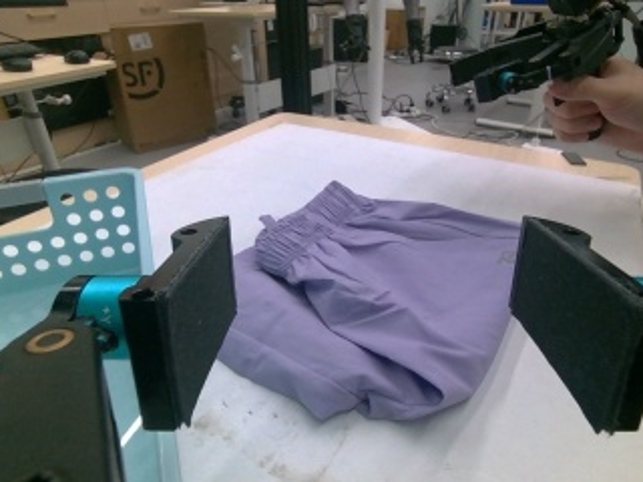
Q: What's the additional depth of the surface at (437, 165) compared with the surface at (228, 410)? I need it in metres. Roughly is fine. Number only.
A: 0.31
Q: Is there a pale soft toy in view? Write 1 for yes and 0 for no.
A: 0
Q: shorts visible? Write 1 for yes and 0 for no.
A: 1
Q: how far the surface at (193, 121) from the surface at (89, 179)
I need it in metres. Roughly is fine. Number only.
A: 2.52
